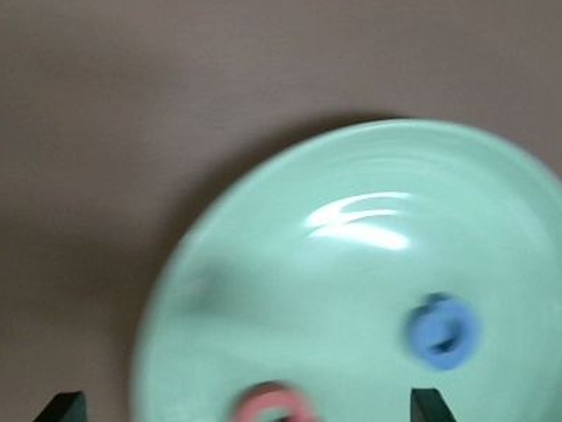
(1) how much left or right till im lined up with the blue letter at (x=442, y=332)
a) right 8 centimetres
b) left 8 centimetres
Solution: a) right 8 centimetres
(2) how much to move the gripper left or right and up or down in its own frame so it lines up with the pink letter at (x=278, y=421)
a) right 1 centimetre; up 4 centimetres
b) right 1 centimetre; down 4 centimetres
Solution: b) right 1 centimetre; down 4 centimetres
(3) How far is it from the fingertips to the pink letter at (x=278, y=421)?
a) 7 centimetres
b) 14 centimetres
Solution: a) 7 centimetres
